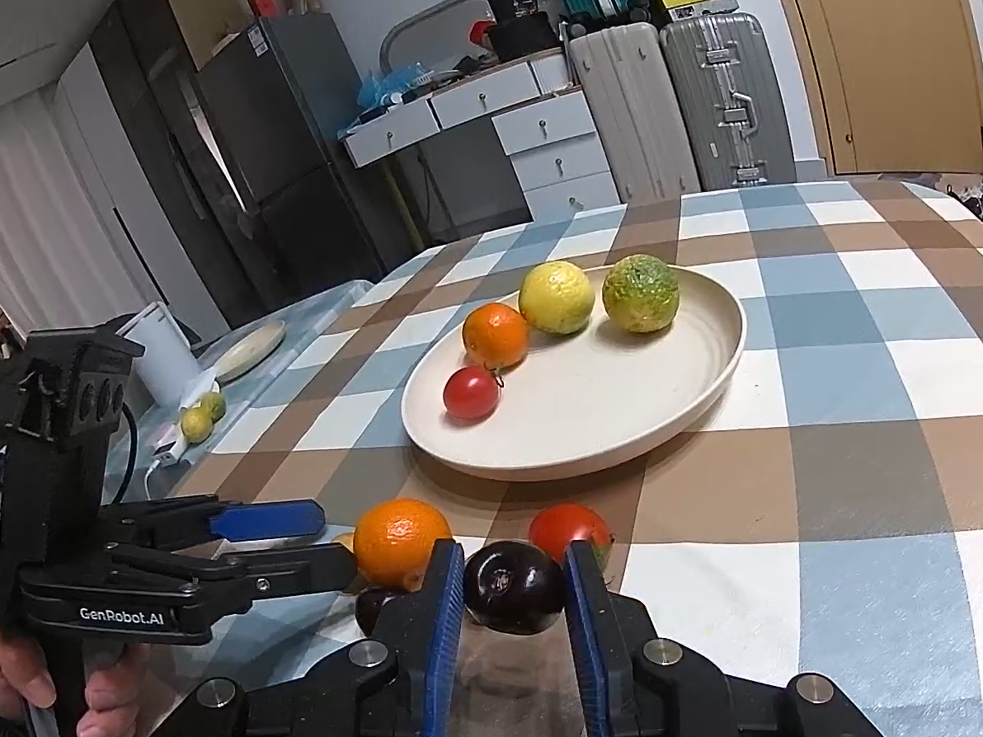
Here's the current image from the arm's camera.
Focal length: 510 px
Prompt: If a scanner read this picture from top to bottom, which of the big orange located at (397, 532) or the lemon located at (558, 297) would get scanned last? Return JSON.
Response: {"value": "the big orange"}

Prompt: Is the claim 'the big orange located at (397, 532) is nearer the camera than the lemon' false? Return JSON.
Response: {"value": "no"}

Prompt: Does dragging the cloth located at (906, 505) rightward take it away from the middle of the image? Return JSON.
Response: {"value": "yes"}

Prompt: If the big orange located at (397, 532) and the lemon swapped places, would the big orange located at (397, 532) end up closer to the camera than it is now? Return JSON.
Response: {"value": "no"}

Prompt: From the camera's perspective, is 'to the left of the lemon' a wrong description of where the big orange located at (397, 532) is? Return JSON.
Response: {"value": "no"}

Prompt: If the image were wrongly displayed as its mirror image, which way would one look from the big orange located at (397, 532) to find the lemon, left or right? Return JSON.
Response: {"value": "left"}

